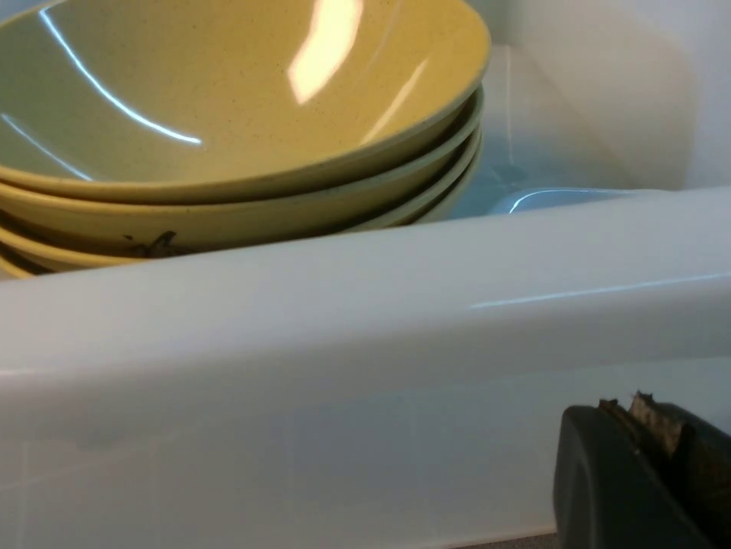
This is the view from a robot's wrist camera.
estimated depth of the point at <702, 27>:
14.1 inches
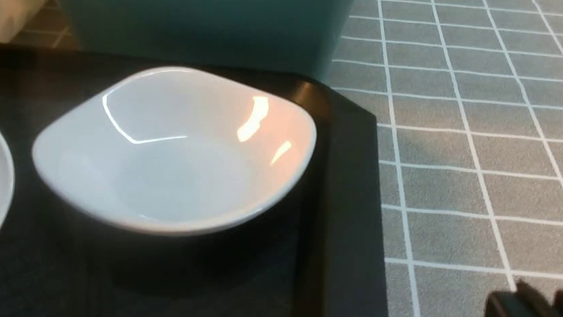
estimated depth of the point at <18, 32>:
19.4 inches
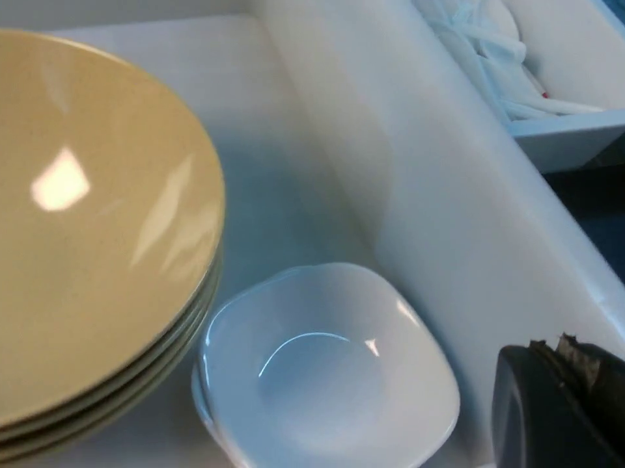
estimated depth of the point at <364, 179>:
16.9 inches
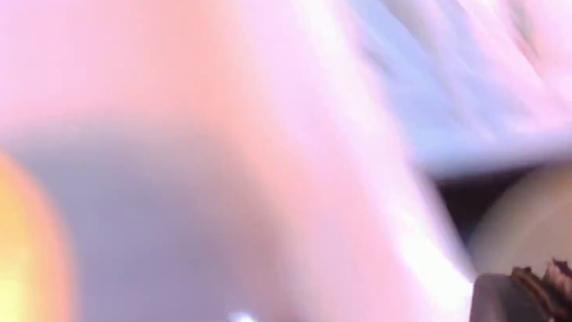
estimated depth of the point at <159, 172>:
17.3 inches
